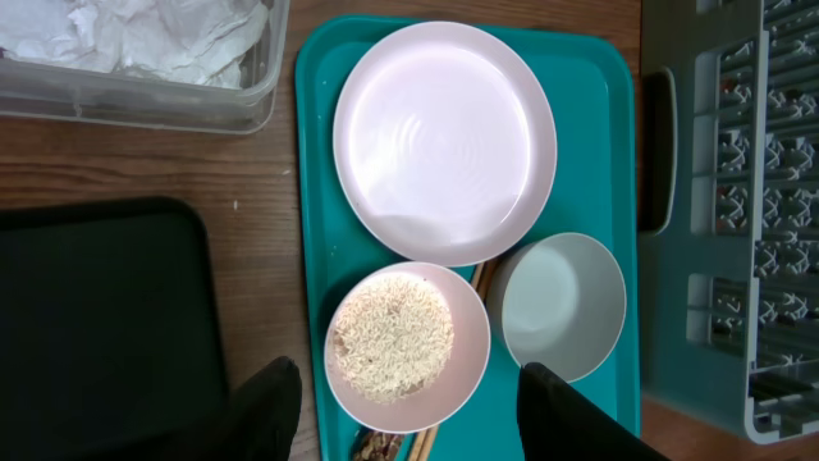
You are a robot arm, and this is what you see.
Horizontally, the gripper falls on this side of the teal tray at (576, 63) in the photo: left
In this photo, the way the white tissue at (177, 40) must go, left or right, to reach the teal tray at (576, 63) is right.
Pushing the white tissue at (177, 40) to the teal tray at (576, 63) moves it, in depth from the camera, farther
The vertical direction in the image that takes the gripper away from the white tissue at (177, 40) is down.
